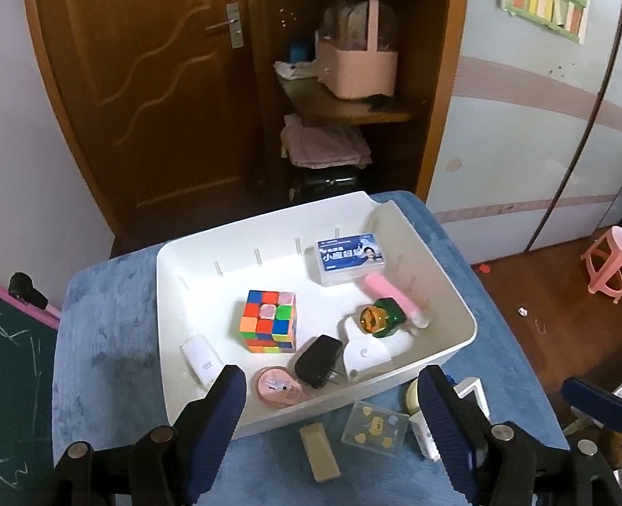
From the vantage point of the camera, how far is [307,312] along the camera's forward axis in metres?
0.40

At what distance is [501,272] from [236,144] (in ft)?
4.29

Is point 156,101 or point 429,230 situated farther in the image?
point 156,101

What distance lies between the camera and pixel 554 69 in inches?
23.55

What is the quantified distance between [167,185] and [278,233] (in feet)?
3.74

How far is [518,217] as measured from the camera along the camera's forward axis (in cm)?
109.4

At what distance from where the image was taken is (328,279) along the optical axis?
410 millimetres

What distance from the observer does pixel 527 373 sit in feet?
1.02

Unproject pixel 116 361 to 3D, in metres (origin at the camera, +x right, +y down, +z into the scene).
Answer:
(-0.271, 0.139, 0.353)

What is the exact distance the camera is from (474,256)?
1.22m

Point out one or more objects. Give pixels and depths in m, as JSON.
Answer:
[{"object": "black plug", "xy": [318, 361], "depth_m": 0.326}, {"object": "white bin", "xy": [450, 350], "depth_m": 0.263}, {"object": "colour cube", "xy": [270, 320], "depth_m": 0.330}, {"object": "pink basket", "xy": [357, 70], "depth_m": 0.716}, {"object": "pink tube", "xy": [392, 291], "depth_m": 0.380}, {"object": "tan block", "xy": [318, 452], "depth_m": 0.249}]

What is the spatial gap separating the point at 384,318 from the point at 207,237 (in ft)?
0.79

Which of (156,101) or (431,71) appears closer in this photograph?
(431,71)

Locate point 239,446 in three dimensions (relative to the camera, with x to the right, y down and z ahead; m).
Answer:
(-0.080, 0.204, 0.283)

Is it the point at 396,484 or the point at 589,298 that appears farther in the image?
the point at 589,298

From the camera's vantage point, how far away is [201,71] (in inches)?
39.81

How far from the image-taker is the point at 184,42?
90.3cm

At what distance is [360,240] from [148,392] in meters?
0.34
